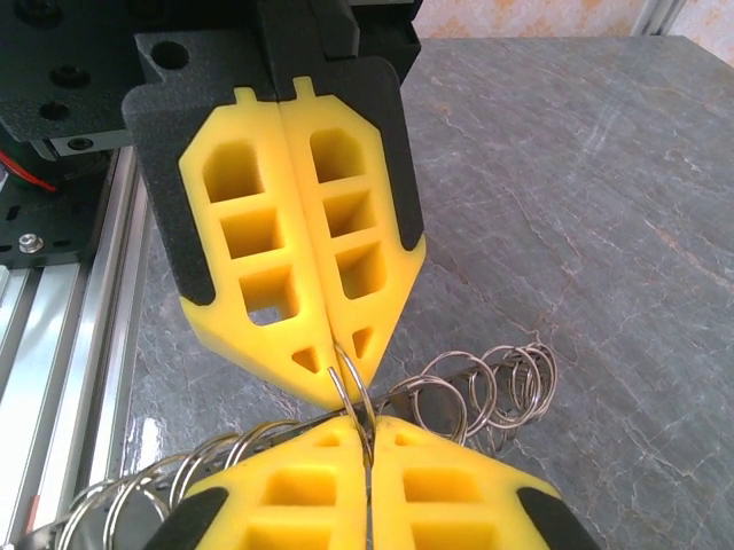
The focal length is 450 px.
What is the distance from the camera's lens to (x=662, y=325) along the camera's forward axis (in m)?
0.298

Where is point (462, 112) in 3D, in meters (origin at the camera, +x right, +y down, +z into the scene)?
(0.094, -0.163, 0.459)

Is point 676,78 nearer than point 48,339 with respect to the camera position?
No

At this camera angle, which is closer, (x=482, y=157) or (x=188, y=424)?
(x=188, y=424)

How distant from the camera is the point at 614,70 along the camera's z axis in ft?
1.825

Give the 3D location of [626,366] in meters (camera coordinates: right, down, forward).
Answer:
(0.158, 0.059, 0.276)

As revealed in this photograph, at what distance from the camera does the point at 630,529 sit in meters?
0.216

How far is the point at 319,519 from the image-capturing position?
0.190 feet

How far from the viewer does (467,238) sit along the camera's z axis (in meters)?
0.339

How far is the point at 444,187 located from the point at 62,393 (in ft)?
0.982

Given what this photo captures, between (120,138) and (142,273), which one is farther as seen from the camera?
(142,273)

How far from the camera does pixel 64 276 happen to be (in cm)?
28.9

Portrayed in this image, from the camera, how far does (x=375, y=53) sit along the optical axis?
0.124 metres

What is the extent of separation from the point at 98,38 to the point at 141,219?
27.3 cm

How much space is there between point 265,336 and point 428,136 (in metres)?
0.374

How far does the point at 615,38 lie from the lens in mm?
626

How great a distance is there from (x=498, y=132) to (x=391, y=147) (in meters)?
0.382

